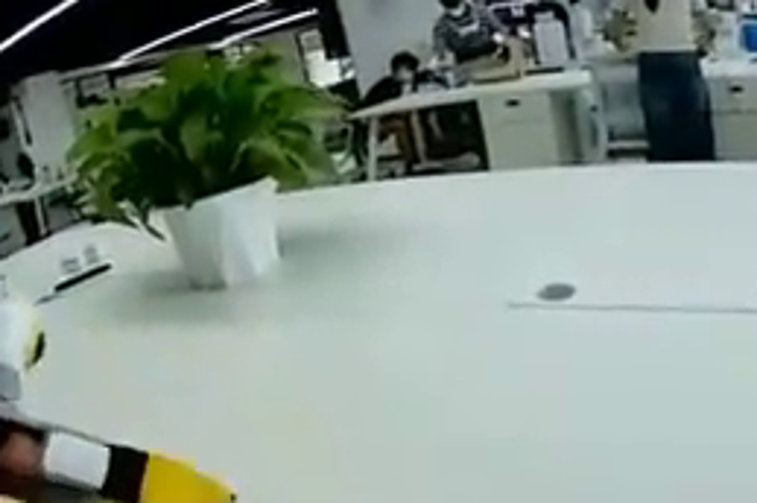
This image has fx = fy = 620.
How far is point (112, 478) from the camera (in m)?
0.26
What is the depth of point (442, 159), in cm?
370.8
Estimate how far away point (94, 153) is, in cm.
75.8
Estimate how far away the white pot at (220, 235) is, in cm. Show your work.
Physical size ≈ 13.5 cm
Edges: (180, 253), (275, 225)
Apparent size = sqrt((275 - 180)^2 + (253 - 225)^2) = 99 px
Depth = focal length * physical size / apparent size = 620 * 13.5 / 99 = 84.5 cm
